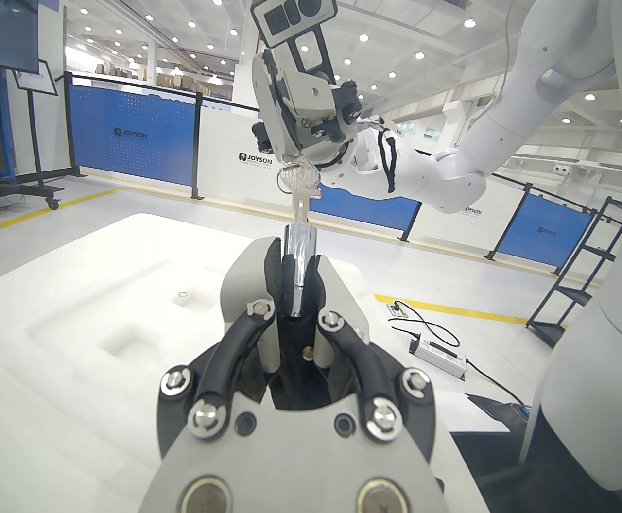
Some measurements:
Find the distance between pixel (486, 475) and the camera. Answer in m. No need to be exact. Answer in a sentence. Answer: Relative to the camera, pixel (486, 475) sits at a depth of 0.5 m.
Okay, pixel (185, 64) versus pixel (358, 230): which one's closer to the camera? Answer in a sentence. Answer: In this photo, of pixel (185, 64) and pixel (358, 230), the one closer to the camera is pixel (358, 230).
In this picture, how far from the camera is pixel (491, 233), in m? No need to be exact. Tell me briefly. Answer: The camera is separated from pixel (491, 233) by 3.3 m.
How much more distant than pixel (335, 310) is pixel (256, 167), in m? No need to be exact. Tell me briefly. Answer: Depth-wise, pixel (256, 167) exceeds pixel (335, 310) by 2.8 m.
